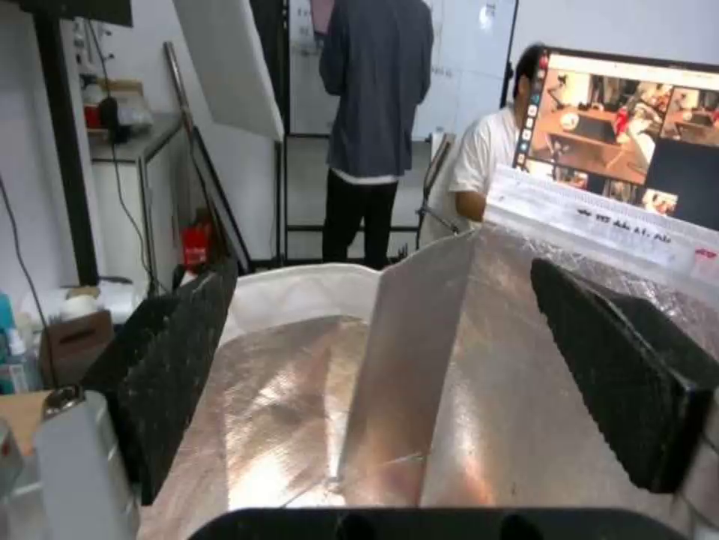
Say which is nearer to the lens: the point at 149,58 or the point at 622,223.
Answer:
point at 622,223
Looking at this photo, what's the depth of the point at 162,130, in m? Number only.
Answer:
1.97
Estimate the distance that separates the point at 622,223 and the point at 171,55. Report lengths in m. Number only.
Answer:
2.67
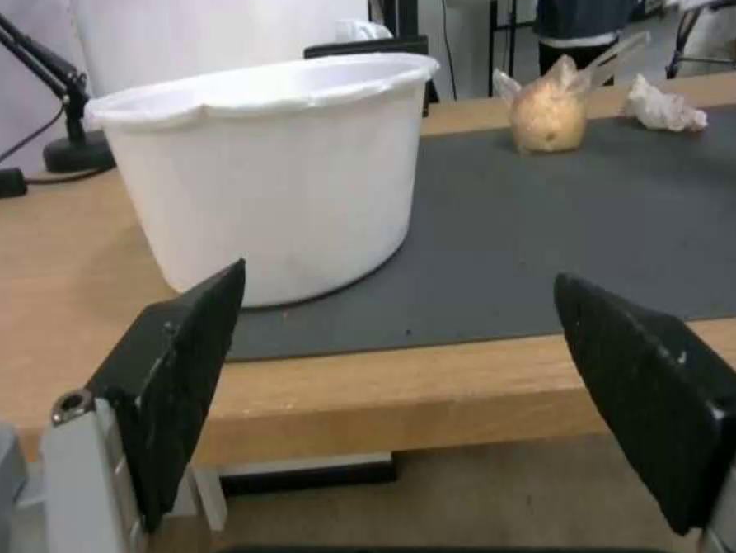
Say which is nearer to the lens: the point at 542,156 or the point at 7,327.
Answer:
point at 7,327
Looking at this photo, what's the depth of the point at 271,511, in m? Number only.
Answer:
1.07
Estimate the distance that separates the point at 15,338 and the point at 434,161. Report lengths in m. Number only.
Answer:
0.39
